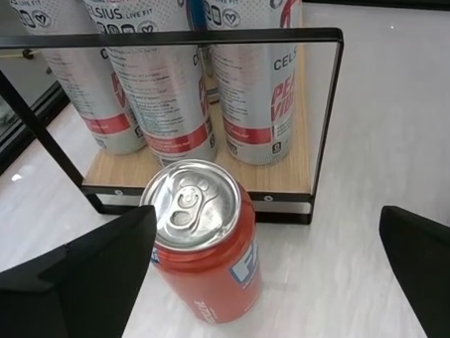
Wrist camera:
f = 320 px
Operator: What would it take, sideways and vertically, for the arm to point at the silver can at (45, 0) in cm? Use signs: + is left and down.
Robot: (12.1, -8.1)
Operator: I need the approach-axis distance from the fingertips to the silver can at (45, 0). Answer in cm.
Robot: 10.8
Operator: To point the jaws dead-on at the red can at (206, 248), how much should they move horizontally and vertically in the gripper frame in cm? Positive means left and down.
Robot: (2.4, 3.3)
Operator: Along the line the hand is pointing, how far ahead of the fingertips does the red can at (206, 248) lie in cm?
Robot: 3.1
